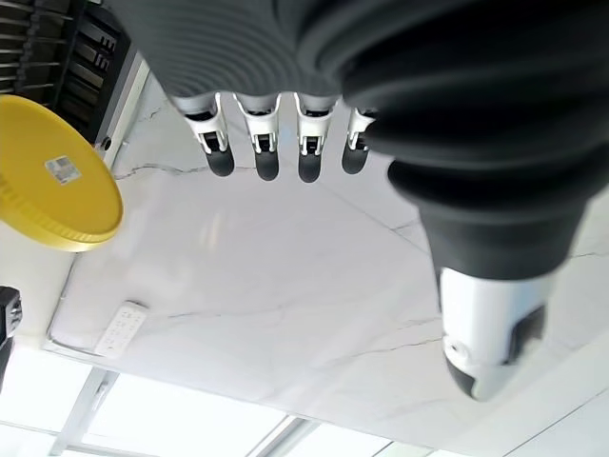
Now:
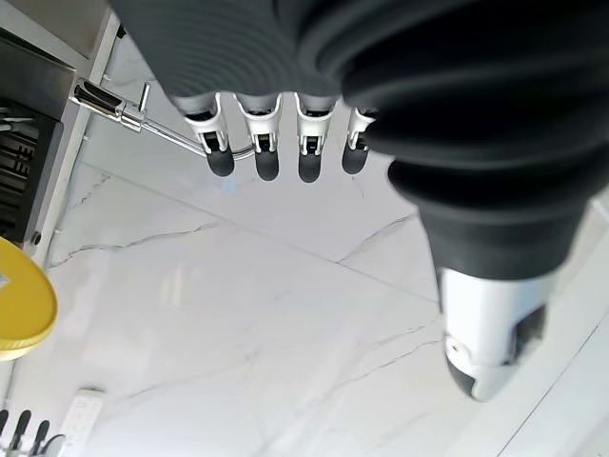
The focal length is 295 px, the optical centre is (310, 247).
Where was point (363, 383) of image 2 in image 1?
[387, 355]
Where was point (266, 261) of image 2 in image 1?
[319, 214]
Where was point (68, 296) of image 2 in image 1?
[126, 211]
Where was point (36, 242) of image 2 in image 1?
[106, 147]
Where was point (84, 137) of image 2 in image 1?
hidden
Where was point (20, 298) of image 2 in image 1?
[89, 196]
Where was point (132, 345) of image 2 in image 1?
[178, 270]
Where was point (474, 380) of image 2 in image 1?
on the gripper
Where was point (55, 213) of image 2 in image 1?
[125, 125]
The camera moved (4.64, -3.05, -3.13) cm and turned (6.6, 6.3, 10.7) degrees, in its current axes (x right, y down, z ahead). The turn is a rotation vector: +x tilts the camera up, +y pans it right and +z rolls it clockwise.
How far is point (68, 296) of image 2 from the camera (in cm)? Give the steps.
Same point in image 1: (126, 211)
Lens distortion: small
With the camera's turn undone = (126, 211) rotated by (-6.6, -6.3, -10.7) degrees = (77, 284)
Parallax in y = 284 - 296 = -12 px
Pixels from centre = 284 - 247 = 37 px
Depth = (focal length · move down - pixels from centre · move ahead) / parallax = (295 · (-3.05) - 37 · (-3.13)) / (-12) = (-899.75 - (-115.81)) / (-12) = -783.94 / (-12) = 65.3 cm
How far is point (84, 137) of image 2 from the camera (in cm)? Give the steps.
Same point in image 1: hidden, so can't triangulate
Depth ≈ 56.2 cm
